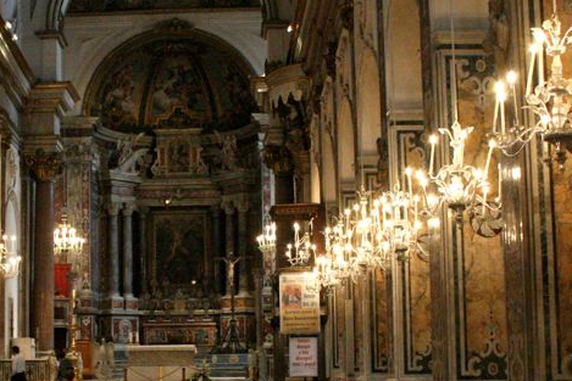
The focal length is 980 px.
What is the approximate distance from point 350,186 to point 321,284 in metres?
1.84

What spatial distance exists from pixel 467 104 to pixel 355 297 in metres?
5.93

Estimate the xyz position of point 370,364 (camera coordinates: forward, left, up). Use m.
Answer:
(13.90, -1.19, -2.47)

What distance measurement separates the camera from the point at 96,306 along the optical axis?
33.7m

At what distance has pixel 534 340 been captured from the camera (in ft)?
23.7

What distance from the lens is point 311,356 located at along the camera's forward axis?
18.4 m

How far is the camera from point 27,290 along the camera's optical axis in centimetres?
2702

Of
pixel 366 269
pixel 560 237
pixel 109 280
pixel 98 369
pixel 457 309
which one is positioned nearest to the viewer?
pixel 560 237

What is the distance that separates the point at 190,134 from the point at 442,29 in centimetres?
2628

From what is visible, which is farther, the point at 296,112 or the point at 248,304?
the point at 248,304

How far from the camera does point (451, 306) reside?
970 cm

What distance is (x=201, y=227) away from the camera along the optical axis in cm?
3671

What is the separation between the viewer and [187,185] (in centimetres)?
3625

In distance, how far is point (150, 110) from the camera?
36.3 m

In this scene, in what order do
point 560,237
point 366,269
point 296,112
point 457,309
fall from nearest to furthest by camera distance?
point 560,237, point 457,309, point 366,269, point 296,112

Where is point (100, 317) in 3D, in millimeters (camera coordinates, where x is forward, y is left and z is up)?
(33818, 6510, -4447)

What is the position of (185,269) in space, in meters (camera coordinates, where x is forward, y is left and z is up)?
(36.59, 3.76, -2.98)

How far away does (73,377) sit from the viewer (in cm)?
2373

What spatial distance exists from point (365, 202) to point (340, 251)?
2.37 meters

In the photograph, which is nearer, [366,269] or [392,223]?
[392,223]

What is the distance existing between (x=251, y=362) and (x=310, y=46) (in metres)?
10.6

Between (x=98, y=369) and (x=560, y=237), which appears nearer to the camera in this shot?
(x=560, y=237)

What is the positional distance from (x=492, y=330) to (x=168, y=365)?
58.7 feet
